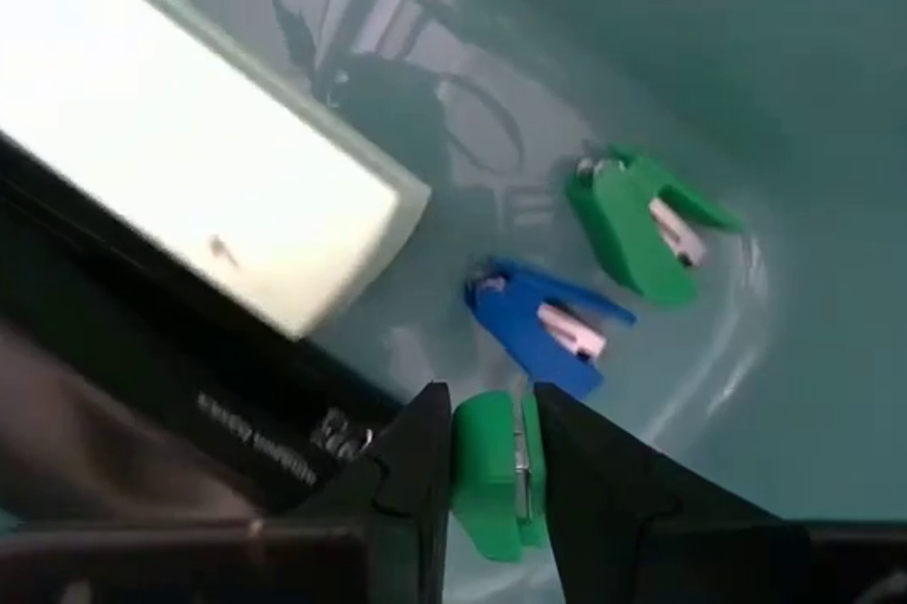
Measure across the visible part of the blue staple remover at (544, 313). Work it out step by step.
Actual size ≈ 2.1 cm
Edges: (518, 361), (562, 282)
Apparent size = √((562 − 518)² + (361 − 282)²) = 90 px
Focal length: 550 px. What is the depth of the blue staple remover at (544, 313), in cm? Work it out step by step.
Distance = focal length × actual size ÷ apparent size = 550 × 2.1 ÷ 90 = 12.8 cm
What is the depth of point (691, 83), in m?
0.131
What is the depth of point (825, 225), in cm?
14.8
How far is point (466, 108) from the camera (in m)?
0.126
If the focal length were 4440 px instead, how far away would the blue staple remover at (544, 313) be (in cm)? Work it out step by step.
Distance = focal length × actual size ÷ apparent size = 4440 × 2.1 ÷ 90 = 103.6 cm
